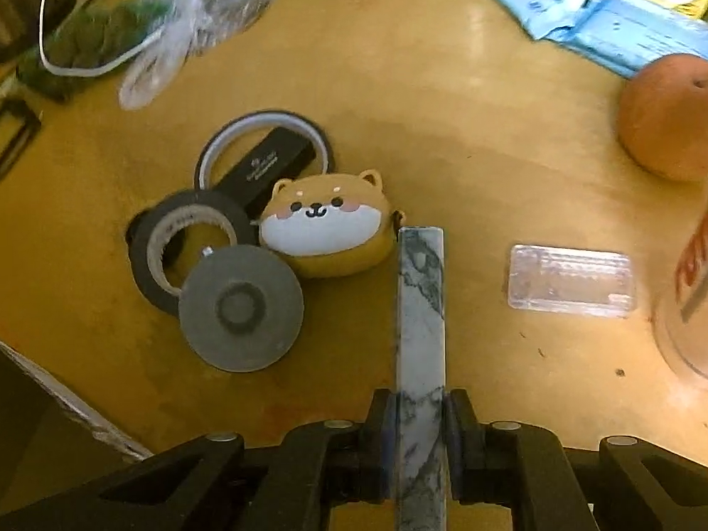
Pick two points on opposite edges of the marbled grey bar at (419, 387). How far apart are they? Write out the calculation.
Actual size ≈ 1.1 cm
Edge pixels: (397, 387), (443, 387)
Size in the image = 443 - 397 = 46 px
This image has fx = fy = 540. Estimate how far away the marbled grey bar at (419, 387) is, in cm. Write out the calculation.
Distance from the camera = focal length * actual size / size in the image = 540 * 1.1 / 46 = 12.9 cm
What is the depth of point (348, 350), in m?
0.269
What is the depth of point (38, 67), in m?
0.393
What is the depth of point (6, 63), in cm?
48.0
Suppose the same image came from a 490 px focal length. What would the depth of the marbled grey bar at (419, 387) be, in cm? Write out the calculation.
Distance from the camera = focal length * actual size / size in the image = 490 * 1.1 / 46 = 11.7 cm
